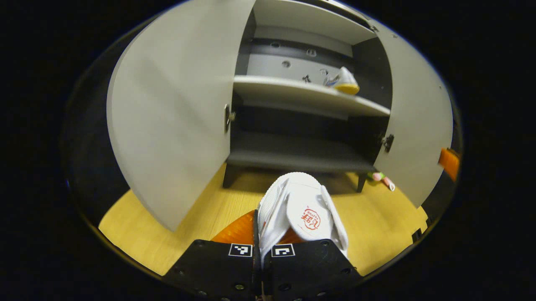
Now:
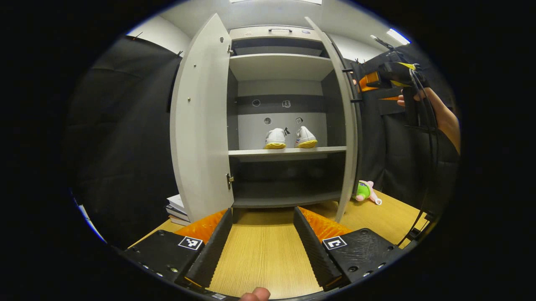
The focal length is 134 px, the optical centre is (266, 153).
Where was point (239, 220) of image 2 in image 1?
[232, 183]
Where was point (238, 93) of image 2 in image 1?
[255, 35]
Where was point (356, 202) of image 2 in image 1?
[371, 181]
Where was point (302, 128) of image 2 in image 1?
[342, 69]
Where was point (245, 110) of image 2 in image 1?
[260, 50]
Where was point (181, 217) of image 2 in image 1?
hidden
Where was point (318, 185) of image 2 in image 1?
[337, 150]
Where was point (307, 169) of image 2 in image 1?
[323, 129]
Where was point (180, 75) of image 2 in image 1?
out of view
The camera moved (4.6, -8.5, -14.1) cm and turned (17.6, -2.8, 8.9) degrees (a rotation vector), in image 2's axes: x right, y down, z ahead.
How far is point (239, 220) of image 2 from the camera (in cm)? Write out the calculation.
In image 1: (232, 183)
Lens distortion: too large to triangulate
Depth ≈ 47.8 cm
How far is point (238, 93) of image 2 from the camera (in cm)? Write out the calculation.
In image 1: (255, 35)
Lens distortion: too large to triangulate
Depth ≈ 66.5 cm
